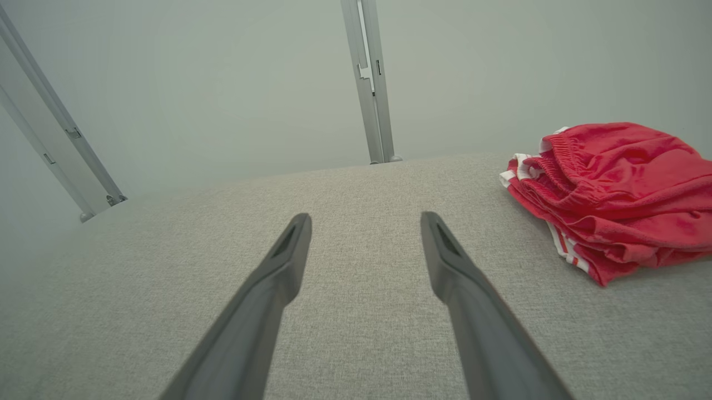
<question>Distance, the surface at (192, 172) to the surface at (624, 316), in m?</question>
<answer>About 0.98 m.</answer>
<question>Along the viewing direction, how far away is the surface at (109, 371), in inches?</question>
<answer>About 9 in.</answer>
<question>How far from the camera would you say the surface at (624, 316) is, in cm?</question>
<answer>About 18 cm.</answer>
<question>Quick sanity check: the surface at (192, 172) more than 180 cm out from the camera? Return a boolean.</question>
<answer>False</answer>
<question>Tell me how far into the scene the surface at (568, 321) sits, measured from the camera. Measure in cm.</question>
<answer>About 19 cm.</answer>
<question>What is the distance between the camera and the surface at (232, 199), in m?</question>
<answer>About 0.45 m.</answer>
